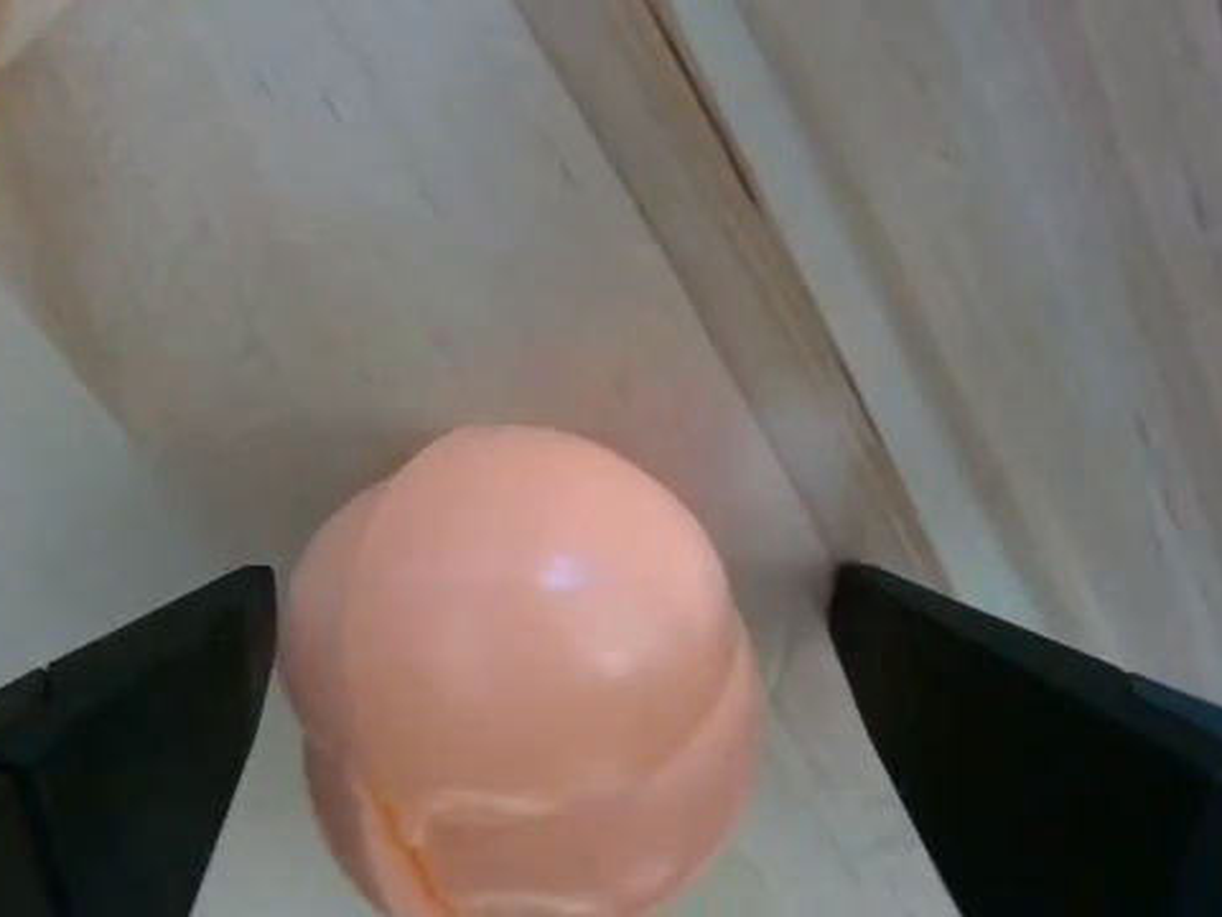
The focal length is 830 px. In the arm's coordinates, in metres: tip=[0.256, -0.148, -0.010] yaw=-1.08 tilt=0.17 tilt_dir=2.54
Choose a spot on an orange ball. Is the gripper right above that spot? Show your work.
Orange ball: pixel (525, 683)
Where the gripper would land: (577, 610)
Offset right in the picture ≈ -0.004 m
Offset up in the picture ≈ 0.012 m (measured in the arm's xy plane; from this camera angle, the point appears below the landing spot)
Picture right, in the arm's axes = (cos(yaw), sin(yaw)) = (cos(-1.08), sin(-1.08)) = (0.471, -0.882)
Picture up, in the arm's axes = (-sin(yaw), cos(yaw)) = (0.882, 0.471)
Move = offset right · picture right + offset up · picture up = -0.004 · (0.471, -0.882) + 0.012 · (0.882, 0.471) = (0.009, 0.009) m
Target = tip + move = (0.256, -0.148) + (0.009, 0.009) = (0.265, -0.139) m
Distance to move = √(0.009² + 0.009²) = 0.013 m
Lined up (within 0.02 m)? 0.013 < 0.02, so yes
